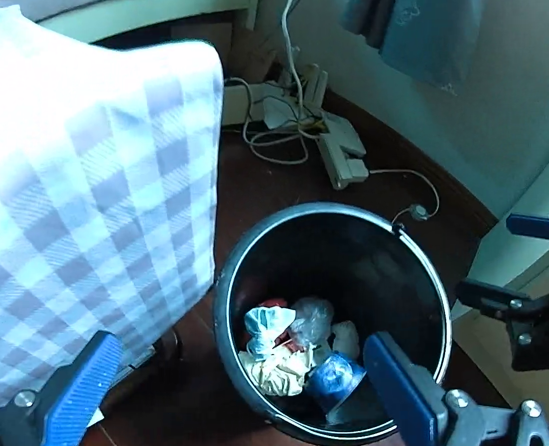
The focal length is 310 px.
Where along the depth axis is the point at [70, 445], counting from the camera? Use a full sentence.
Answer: The point at [70, 445] has a depth from the camera of 57 millimeters.
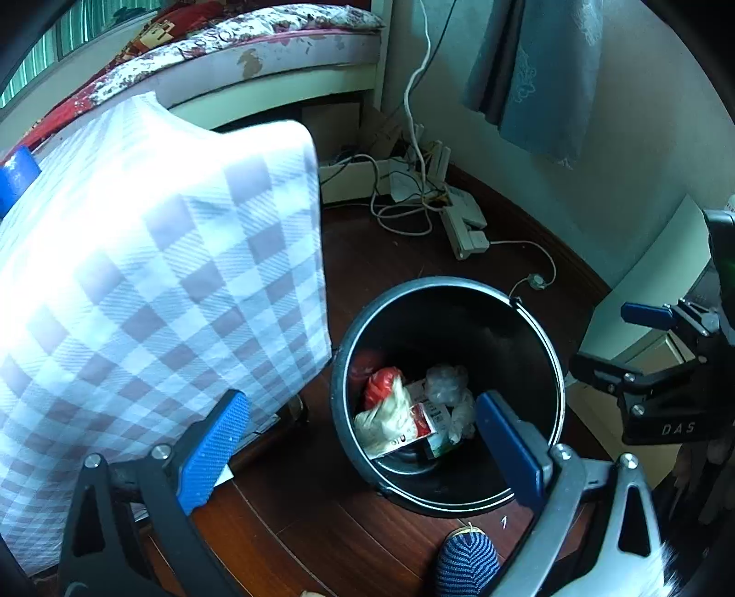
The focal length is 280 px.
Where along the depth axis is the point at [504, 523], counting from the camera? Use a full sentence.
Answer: The point at [504, 523] has a depth from the camera of 342 millimeters.
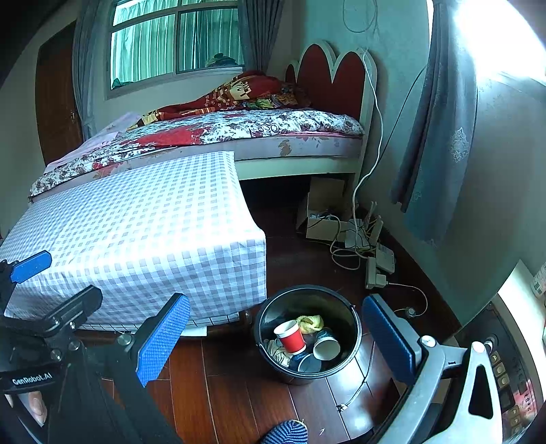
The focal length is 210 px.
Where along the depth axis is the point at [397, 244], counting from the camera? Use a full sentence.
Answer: The point at [397, 244] has a depth from the camera of 915 millimeters.
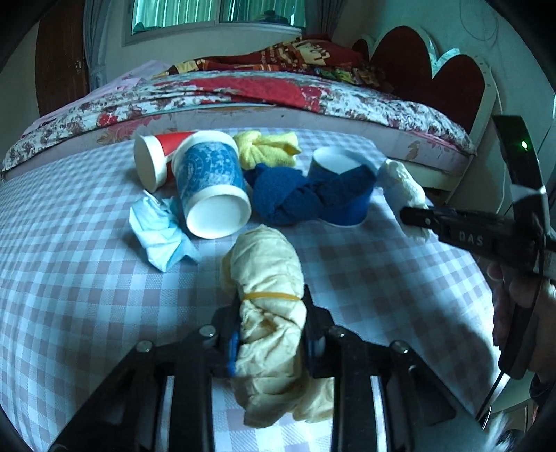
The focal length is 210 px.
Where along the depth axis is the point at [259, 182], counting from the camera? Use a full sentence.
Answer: The point at [259, 182] has a depth from the camera of 175 millimeters.
